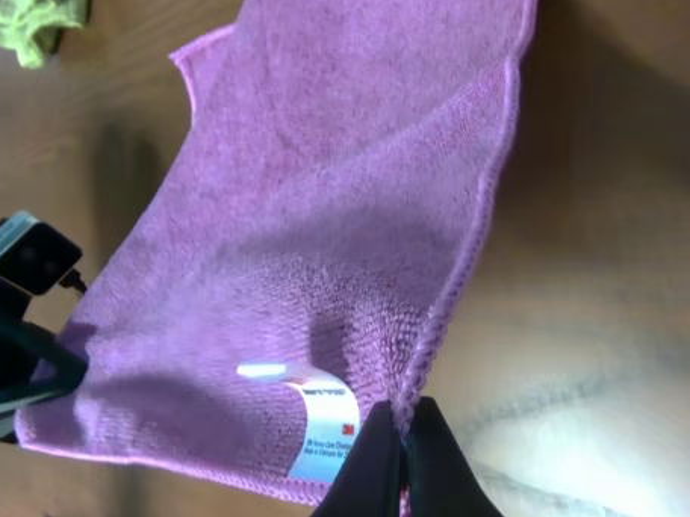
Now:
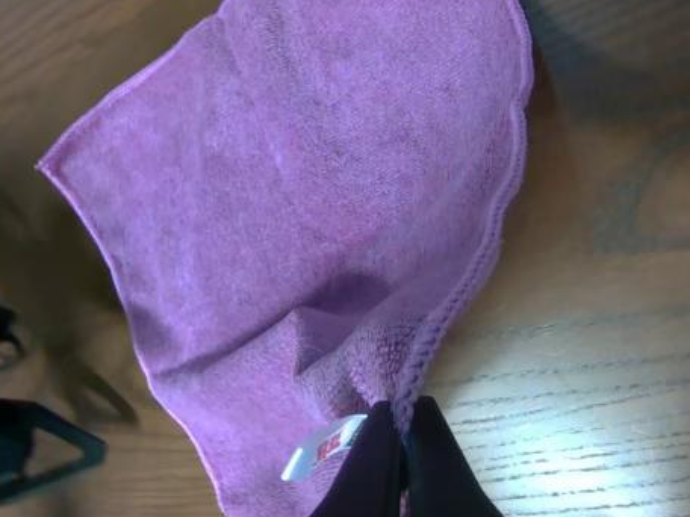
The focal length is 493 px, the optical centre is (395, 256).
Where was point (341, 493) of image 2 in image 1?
on the gripper
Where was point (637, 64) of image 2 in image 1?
out of view
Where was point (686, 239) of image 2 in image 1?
out of view
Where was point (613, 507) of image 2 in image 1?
out of view
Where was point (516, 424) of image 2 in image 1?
out of view
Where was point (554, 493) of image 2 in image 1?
out of view
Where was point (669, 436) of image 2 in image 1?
out of view
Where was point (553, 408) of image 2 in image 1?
out of view
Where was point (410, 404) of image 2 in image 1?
on the gripper
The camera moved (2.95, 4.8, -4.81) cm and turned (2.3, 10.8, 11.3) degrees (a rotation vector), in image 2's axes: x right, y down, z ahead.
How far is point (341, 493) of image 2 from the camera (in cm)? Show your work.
Same point in image 1: it moves with the camera, so can't triangulate
Depth ≈ 6.3 cm
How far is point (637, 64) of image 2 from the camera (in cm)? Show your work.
Same point in image 1: out of view, so can't triangulate
Depth ≈ 18.5 cm
